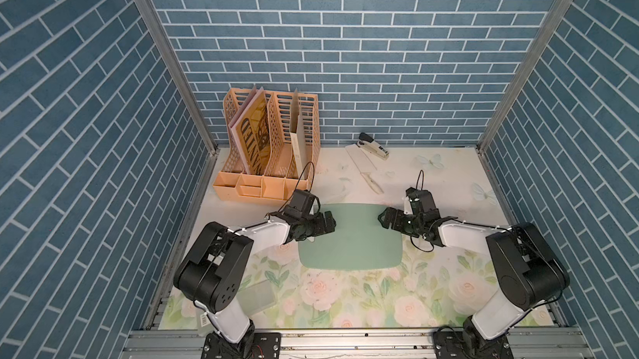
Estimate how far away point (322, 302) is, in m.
0.832
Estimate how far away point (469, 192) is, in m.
1.093
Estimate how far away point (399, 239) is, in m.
0.974
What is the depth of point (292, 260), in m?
0.909
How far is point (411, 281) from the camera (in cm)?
87.1
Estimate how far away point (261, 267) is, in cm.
89.4
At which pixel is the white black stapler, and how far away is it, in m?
(365, 142), 1.211 m
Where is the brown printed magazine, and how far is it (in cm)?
(250, 127), 95.3 cm
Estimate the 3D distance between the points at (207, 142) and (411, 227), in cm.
91.7
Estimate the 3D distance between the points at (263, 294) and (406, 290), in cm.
42.5
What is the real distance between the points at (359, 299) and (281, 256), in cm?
28.3
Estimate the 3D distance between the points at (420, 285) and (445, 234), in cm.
26.8
